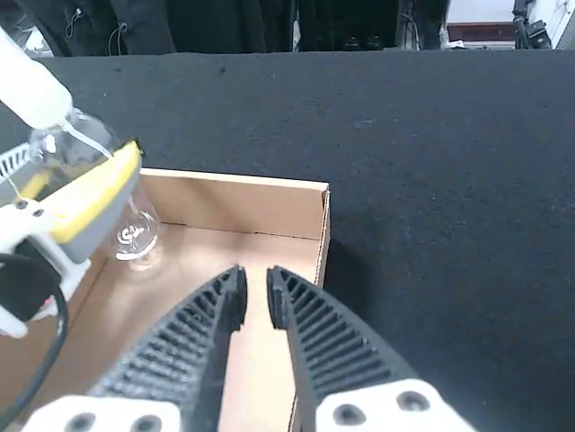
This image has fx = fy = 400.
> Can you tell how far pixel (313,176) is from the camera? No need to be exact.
approx. 31 cm
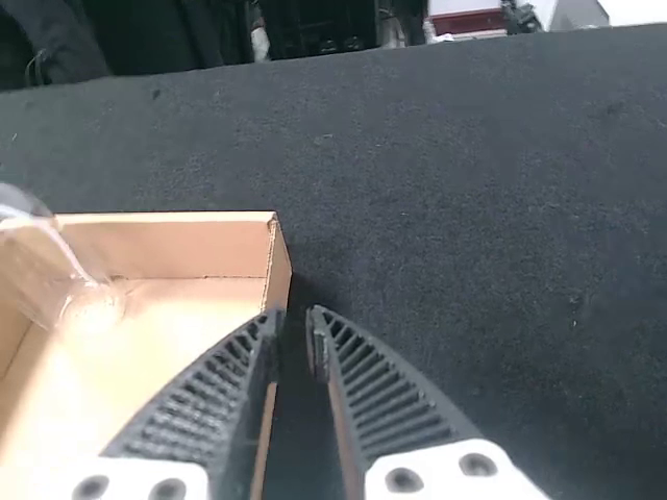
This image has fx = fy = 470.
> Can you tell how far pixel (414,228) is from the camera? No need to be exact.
approx. 29 cm
